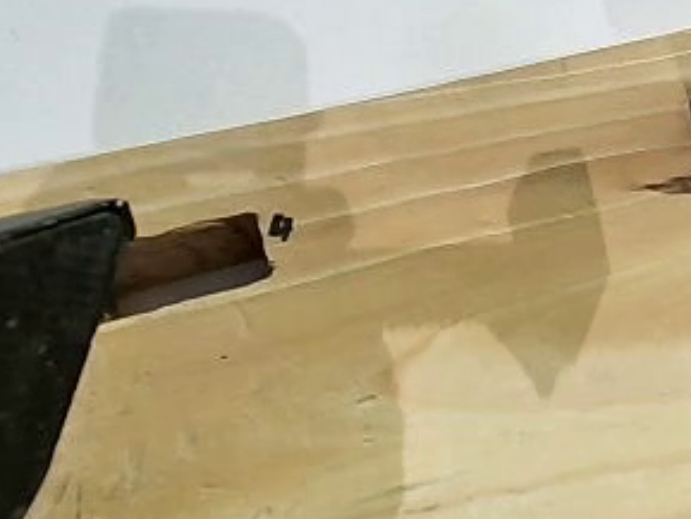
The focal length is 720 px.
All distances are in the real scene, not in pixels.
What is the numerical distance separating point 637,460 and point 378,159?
0.258 ft

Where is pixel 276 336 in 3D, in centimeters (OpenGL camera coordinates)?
(-1.3, -1.4, -14.4)

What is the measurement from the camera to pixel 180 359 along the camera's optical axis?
14.4 centimetres

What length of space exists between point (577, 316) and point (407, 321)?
0.034m

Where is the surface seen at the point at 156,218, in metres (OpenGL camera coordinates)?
(-0.037, 0.009, -0.152)

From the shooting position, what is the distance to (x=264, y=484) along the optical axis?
0.423 feet

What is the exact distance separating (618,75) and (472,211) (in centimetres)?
5.1

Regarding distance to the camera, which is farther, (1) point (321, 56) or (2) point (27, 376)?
(1) point (321, 56)

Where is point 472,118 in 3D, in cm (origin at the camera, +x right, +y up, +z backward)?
(2.8, 3.2, -15.9)

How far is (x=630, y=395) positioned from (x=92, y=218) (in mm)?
97

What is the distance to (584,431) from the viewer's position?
5.18 inches

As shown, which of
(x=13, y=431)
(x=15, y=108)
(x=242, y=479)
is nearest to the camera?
(x=13, y=431)

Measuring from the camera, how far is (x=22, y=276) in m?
0.085

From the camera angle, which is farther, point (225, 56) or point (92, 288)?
point (225, 56)

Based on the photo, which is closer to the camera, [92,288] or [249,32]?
[92,288]

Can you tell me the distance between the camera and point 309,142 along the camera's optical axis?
15.7 cm

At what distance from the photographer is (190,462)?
5.43 inches

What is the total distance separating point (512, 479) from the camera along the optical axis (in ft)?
0.424

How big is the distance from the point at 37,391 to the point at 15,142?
0.103m

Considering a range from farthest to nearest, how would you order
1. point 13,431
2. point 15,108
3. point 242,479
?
point 15,108, point 242,479, point 13,431

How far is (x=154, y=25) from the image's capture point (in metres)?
0.183

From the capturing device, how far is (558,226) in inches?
6.10
